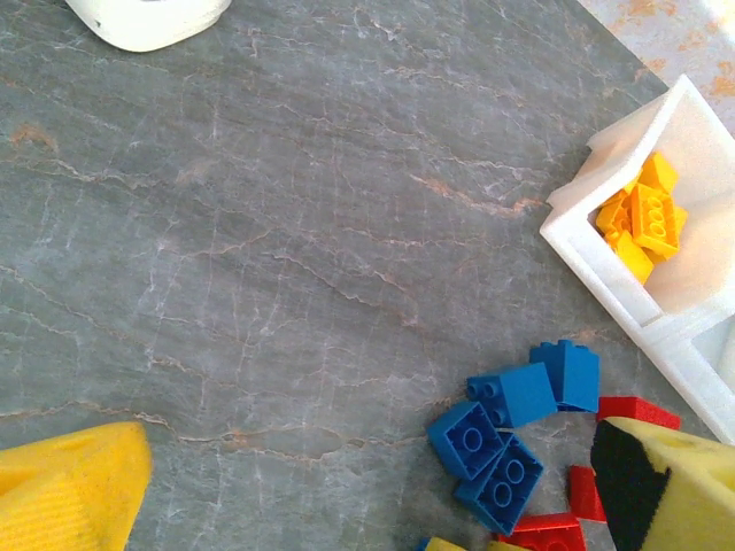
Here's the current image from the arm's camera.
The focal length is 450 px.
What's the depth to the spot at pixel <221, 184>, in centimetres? 25 centimetres
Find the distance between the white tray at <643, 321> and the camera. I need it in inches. 13 inches
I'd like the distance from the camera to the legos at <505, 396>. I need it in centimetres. 27 centimetres
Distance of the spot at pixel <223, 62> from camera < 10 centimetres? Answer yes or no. no
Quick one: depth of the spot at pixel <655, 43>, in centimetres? 50 centimetres
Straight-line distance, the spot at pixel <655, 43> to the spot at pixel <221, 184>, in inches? 20 inches
